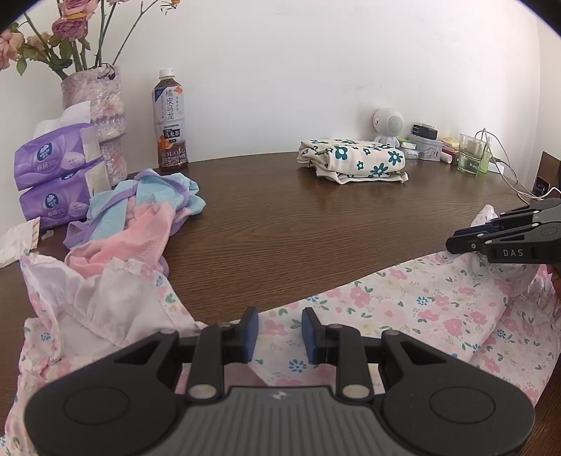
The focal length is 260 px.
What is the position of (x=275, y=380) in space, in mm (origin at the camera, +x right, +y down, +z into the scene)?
(-3, 68, 130)

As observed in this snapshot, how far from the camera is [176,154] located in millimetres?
459

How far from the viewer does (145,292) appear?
5.54 inches

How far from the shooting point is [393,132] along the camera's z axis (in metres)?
0.572

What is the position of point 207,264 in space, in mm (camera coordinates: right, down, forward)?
(-65, 9, 228)

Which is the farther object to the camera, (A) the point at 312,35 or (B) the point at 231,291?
(A) the point at 312,35

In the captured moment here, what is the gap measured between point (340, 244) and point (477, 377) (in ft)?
0.686

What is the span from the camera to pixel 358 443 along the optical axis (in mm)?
40

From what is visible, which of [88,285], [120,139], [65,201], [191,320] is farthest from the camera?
[120,139]

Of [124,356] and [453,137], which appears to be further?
[453,137]

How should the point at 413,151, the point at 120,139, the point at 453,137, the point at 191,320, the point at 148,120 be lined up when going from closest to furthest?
the point at 191,320
the point at 120,139
the point at 148,120
the point at 413,151
the point at 453,137

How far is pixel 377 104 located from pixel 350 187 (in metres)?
0.387

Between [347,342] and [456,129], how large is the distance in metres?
0.978

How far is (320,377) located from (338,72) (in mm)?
647

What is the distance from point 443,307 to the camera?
169mm

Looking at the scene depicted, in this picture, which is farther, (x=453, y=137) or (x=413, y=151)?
(x=453, y=137)

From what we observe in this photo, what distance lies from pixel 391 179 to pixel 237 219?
0.976 feet

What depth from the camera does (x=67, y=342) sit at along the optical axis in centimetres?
13.4

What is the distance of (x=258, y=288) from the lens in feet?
0.666

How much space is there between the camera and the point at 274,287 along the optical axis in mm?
204

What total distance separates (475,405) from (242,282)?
0.605 feet

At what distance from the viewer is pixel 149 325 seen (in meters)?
0.126

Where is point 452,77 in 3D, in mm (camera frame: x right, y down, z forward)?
(574, -588, 572)
